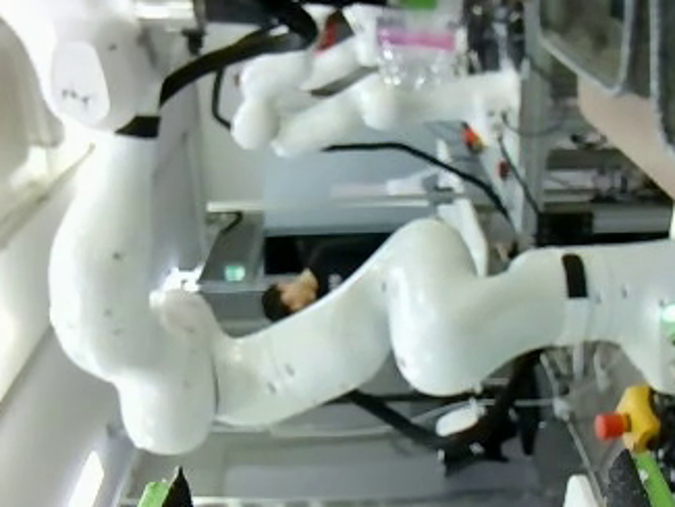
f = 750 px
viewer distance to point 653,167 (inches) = 26.9
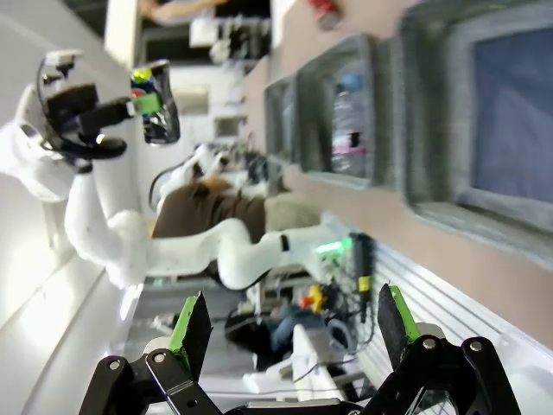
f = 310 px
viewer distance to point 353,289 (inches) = 35.3
